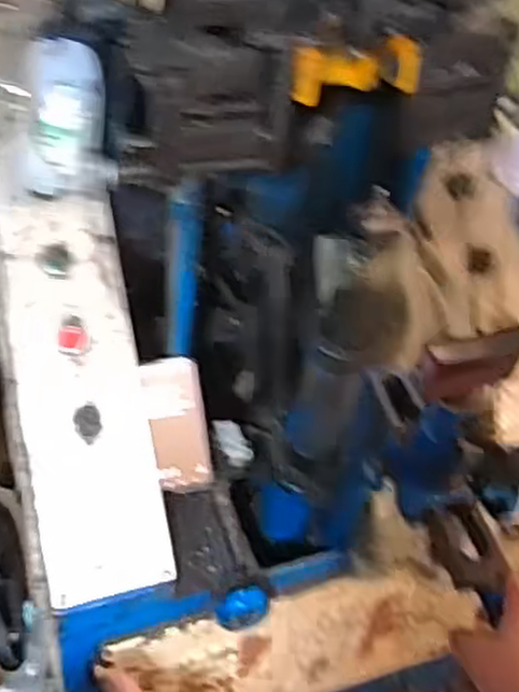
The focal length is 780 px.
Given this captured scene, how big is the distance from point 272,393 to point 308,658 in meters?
0.333

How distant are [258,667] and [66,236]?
59.2 centimetres

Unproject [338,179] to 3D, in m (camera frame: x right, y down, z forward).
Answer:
(0.114, -0.243, 1.121)

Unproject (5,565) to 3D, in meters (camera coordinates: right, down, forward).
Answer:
(-0.343, 0.291, 1.089)

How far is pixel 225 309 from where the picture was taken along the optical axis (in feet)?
4.223

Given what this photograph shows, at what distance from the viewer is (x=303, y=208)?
3.751 ft

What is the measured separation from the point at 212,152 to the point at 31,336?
0.980ft

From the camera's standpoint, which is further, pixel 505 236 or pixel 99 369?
pixel 505 236

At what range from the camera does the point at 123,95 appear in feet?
2.619

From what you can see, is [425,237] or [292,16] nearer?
[292,16]

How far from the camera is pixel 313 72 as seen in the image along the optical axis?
0.654 metres

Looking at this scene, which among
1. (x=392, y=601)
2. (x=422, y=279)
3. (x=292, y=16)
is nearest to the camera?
(x=292, y=16)

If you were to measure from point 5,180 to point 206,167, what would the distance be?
0.834 ft

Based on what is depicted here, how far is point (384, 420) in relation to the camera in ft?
2.399

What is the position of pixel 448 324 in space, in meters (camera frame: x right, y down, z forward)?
(0.219, -0.028, 0.934)

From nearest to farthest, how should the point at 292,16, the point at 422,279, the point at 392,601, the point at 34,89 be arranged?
the point at 292,16, the point at 34,89, the point at 422,279, the point at 392,601

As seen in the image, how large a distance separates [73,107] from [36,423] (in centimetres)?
33.7

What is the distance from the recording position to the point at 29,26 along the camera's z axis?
85.4 centimetres

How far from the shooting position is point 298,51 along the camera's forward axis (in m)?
0.647

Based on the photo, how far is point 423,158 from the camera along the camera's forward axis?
2.915ft

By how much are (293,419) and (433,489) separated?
0.309 metres

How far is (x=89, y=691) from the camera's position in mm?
931

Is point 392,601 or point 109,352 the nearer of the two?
point 109,352
